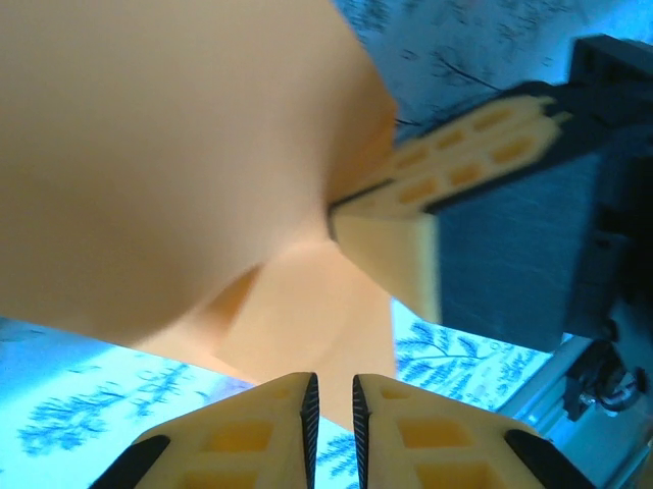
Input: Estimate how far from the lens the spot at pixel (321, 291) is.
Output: ~13 cm
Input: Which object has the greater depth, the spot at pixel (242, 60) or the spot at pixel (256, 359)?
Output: the spot at pixel (256, 359)
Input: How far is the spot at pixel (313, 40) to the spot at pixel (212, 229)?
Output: ~6 cm
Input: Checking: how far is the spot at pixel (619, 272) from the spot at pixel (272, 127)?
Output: ~9 cm
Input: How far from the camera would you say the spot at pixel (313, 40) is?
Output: ~10 cm
